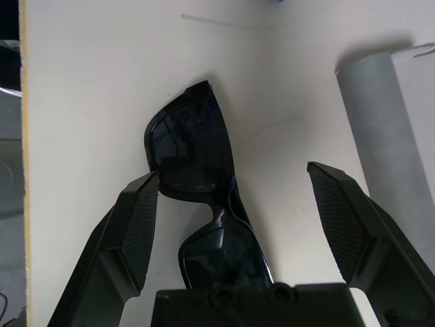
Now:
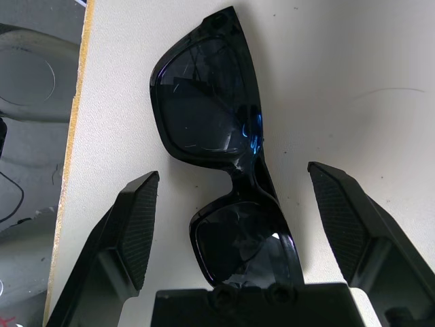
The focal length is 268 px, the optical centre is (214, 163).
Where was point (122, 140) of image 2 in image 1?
[76, 220]
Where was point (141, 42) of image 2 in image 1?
[75, 137]
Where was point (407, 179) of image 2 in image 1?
hidden
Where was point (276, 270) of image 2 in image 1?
hidden
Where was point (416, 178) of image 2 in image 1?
hidden
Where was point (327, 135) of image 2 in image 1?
[243, 170]
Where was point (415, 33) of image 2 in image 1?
[281, 80]
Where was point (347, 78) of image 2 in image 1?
[244, 123]
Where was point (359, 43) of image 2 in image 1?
[244, 96]
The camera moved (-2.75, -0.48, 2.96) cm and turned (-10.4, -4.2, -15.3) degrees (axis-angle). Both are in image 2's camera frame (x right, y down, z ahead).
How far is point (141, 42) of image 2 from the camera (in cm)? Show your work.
Match in image 1: (75, 137)
Lens distortion: small
With the camera's turn undone = (75, 137) rotated by (10.4, 4.2, 15.3) degrees = (111, 54)
Shift in x = 111 - 141 = -30 px
Pixels from centre = 111 - 214 = -103 px
Depth = (focal length · move right - pixels from centre · move ahead) / shift = (268 · (-2.75) - (-103) · 2.96) / (-30) = (-737 - (-304.88)) / (-30) = -432.12 / (-30) = 14.4 cm
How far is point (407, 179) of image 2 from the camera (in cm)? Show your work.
Match in image 1: hidden, so can't triangulate
Estimated depth ≈ 14.9 cm
